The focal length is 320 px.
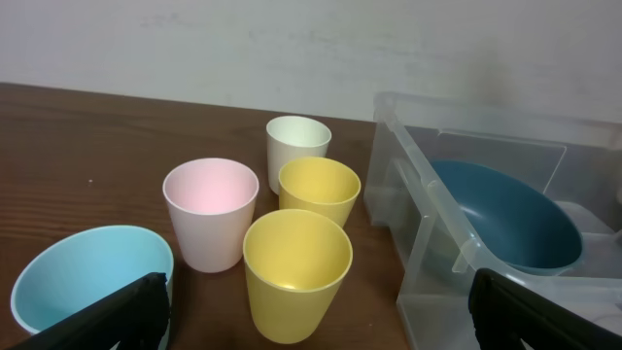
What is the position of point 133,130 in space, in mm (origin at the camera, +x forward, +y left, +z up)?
(465, 266, 67)

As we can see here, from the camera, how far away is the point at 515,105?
635 millimetres

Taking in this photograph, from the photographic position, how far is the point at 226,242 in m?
0.258

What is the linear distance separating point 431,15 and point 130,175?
52.4 centimetres

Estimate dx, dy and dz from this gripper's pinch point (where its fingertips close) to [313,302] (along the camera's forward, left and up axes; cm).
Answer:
(10.7, -0.1, -4.8)

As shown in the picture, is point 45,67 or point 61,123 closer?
point 61,123

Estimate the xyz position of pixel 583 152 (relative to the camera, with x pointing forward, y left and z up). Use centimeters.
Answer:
(42.9, -37.1, 3.3)

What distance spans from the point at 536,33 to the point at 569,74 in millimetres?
122

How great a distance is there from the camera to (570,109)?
25.69 inches

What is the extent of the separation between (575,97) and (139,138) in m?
0.815

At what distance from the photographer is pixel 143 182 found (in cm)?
37.4

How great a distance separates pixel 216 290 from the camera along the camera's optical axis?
27.1 cm

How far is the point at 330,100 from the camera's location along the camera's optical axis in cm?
59.7

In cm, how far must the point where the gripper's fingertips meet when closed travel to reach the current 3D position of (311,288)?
18.5

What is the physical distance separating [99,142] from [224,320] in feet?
1.060

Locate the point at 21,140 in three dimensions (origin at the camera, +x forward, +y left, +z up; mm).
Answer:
(402, 375, 46)

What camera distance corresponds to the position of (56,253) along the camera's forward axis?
0.188 metres

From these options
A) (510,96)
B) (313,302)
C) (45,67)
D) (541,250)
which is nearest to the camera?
(313,302)

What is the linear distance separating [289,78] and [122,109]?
0.282 m

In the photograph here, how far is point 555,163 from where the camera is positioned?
1.432 feet

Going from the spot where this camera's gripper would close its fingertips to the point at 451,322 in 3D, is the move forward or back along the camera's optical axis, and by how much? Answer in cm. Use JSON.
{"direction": "forward", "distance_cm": 9.9}

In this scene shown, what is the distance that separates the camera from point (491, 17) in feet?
1.772

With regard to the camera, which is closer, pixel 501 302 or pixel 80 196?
pixel 501 302

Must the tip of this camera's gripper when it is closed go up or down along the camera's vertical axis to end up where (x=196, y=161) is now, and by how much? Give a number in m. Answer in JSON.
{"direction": "up", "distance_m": 0.046}

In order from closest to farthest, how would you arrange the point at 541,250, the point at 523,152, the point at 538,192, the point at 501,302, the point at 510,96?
the point at 501,302
the point at 541,250
the point at 538,192
the point at 523,152
the point at 510,96

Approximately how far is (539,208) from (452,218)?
21.4cm

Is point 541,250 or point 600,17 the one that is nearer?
point 541,250
